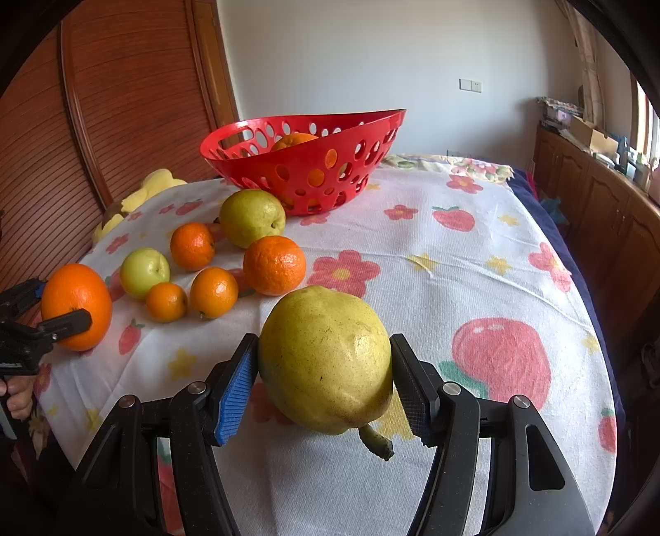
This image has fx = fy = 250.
**Question:** At which pixel can you see a red basket, and how far away, in cm? Write n/a for anything that's not in the picture.
**Answer:** (351, 140), 18.1 cm

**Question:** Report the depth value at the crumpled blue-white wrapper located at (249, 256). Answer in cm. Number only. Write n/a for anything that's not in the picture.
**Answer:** n/a

**Question:** Let me know the depth of pixel (295, 97). Answer in cm. Number only.
**Answer:** 170.9

**Question:** What depth does the camera see the yellow pear located at (326, 361) at (cm)? Number only. Write n/a for anything that's not in the picture.
**Answer:** 8.7

